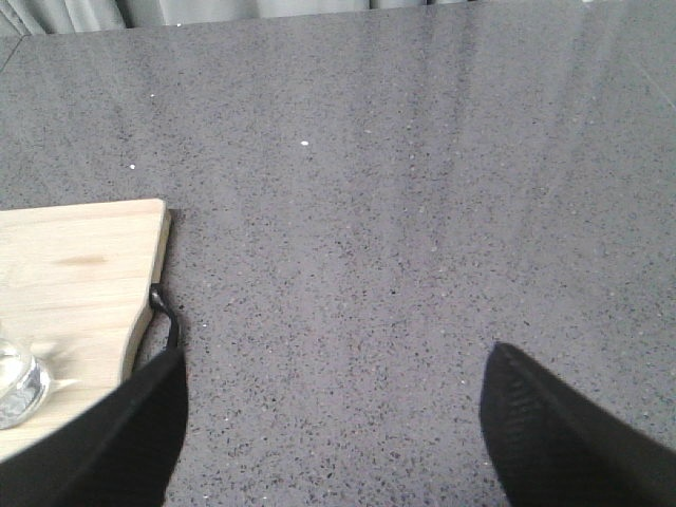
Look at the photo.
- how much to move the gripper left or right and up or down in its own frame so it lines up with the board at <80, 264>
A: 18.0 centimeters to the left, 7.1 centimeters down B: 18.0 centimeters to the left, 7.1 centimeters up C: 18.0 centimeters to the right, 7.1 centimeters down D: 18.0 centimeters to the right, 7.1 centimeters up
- A
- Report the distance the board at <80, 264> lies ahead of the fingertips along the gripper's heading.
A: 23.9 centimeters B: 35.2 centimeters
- A
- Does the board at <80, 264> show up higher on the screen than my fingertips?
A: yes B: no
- A
